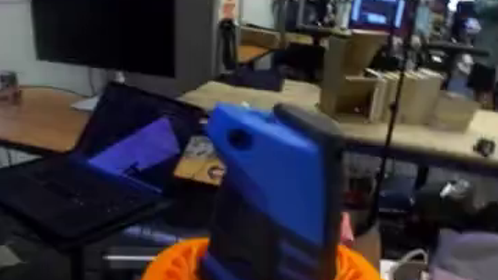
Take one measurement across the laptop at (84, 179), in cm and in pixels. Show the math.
True size ~ 40.1 cm
Edges: (25, 221), (191, 106)
Apparent size = sqrt((191 - 25)**2 + (221 - 106)**2) = 202 px
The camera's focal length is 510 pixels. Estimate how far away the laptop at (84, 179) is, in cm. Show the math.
Distance = focal length * true size / apparent size = 510 * 40.1 / 202 = 101.2 cm
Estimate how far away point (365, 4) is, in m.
4.52
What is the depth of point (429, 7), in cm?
475.7
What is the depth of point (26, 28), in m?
2.26
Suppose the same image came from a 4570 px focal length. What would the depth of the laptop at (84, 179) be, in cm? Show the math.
Distance = focal length * true size / apparent size = 4570 * 40.1 / 202 = 907.2 cm
